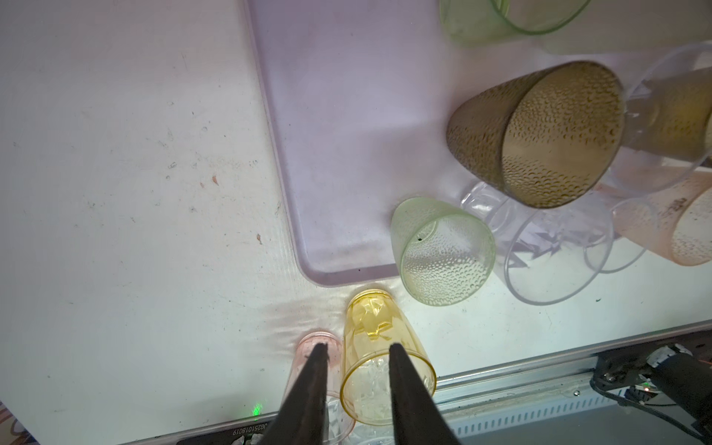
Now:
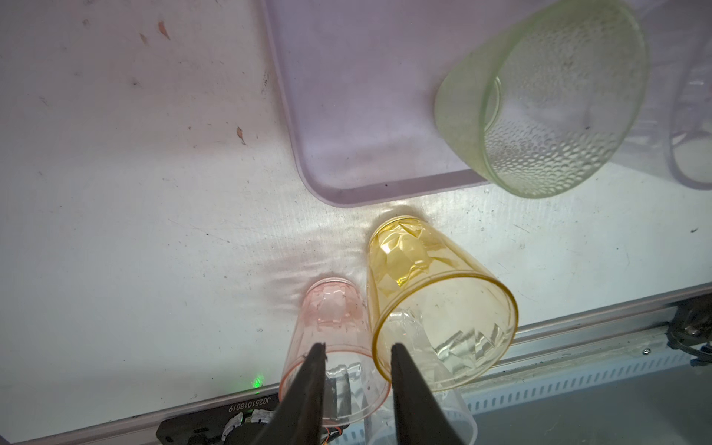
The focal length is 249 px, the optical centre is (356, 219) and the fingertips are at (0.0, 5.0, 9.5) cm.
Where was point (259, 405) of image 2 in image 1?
[257, 430]
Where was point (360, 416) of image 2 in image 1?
[335, 441]
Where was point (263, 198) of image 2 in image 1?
[271, 277]
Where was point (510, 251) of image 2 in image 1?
[455, 314]
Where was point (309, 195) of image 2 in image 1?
[303, 276]
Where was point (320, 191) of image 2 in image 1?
[312, 275]
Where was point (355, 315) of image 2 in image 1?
[334, 362]
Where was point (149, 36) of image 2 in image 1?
[205, 183]
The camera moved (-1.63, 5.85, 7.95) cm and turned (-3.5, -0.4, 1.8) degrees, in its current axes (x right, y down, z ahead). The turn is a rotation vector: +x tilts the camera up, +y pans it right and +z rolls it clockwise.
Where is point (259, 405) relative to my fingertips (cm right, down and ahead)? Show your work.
Match in image 1: (257, 430)
Lens distortion: small
Corrected for the turn = (257, 430) rotated by (3.5, 0.4, -1.8) degrees = (270, 407)
Shift in x = 270 - 259 = 11 px
Pixels from centre = 270 - 356 = -86 px
Depth = (focal length × move right - pixels from centre × move ahead) / shift = (249 × (-1.63) - (-86) × 7.95) / 11 = (-405.87 - (-683.7)) / 11 = 277.83 / 11 = 25.3 cm
Right of the camera ≈ -10.0 cm
Down from the camera ≈ 17.8 cm
From the fingertips = (right, down, depth) - fingertips = (-10.0, 17.8, 25.3) - (0.0, 5.0, 9.5) = (-10.0, 12.8, 15.8) cm
Between the fingers? no
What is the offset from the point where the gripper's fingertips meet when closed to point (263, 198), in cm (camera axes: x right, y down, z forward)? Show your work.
Match in image 1: (271, 277)
Lens distortion: small, but non-square pixels can throw off triangulation
Depth by eye ≈ 18.5 cm
Right of the camera = (x - centre x) × depth / focal length = (263 - 356) × 18.5 / 249 = -6.9 cm
Down from the camera = (y - centre y) × depth / focal length = (198 - 219) × 18.5 / 249 = -1.6 cm
From the fingertips = (right, down, depth) - fingertips = (-6.9, -1.6, 18.5) - (0.0, 5.0, 9.5) = (-6.9, -6.6, 9.0) cm
Between the fingers? no
